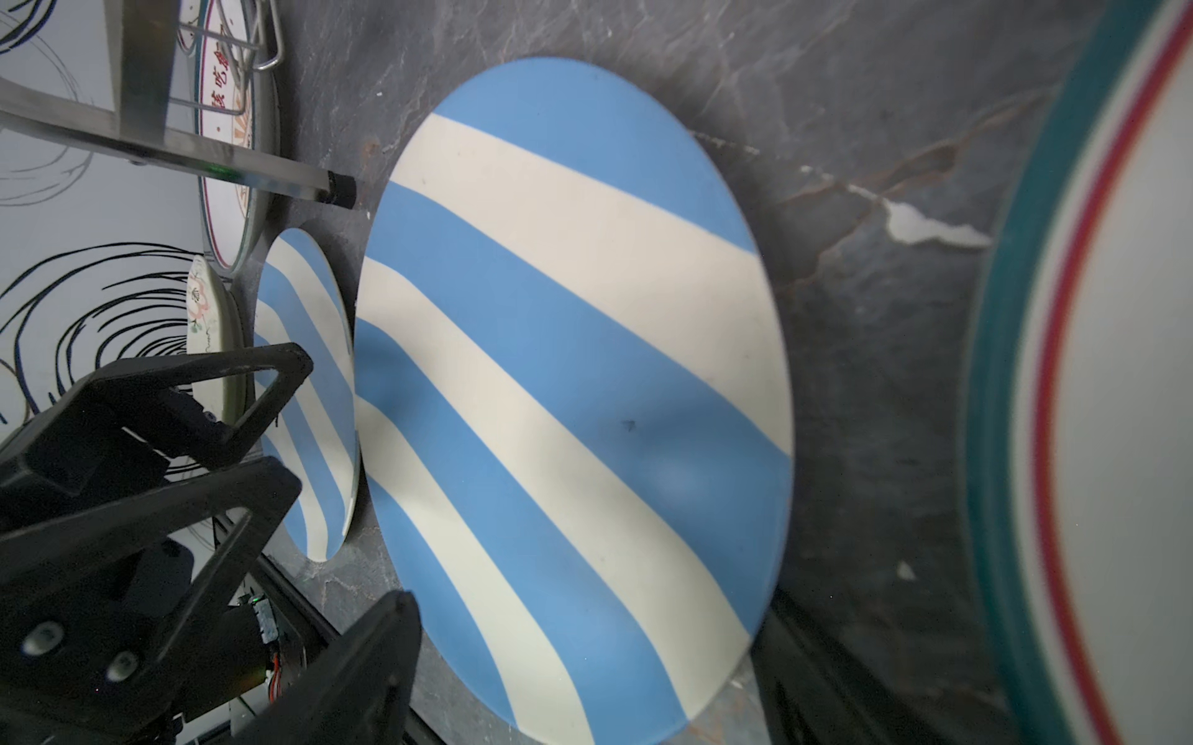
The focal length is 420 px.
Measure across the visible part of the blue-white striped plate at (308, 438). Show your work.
Actual size ≈ 20.0 cm
Opposite edges: (294, 228), (319, 560)
Size in pixels = sqrt((319 - 294)^2 + (560 - 228)^2) = 333 px
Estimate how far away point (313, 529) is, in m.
0.28
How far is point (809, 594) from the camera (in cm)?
8.9
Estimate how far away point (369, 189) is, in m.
0.21
